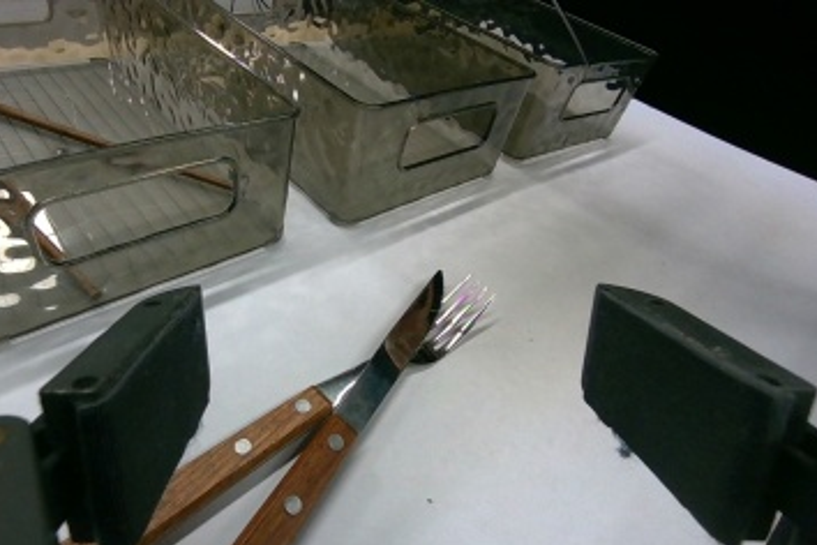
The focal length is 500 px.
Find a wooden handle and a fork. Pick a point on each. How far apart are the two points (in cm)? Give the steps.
Wooden handle: pixel (271, 532), depth ≈ 15.7 cm
Fork: pixel (220, 472), depth ≈ 16.8 cm
Gap in the image plane ≈ 2.4 cm
Depth gap = 16.8 - 15.7 = 1.1 cm
Total distance = √(gap in the image plane² + depth gap²) = √(2.4² + 1.1²) = 2.6 cm
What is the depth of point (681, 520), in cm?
19.4
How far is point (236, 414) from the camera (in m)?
0.195
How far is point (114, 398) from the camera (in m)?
0.063
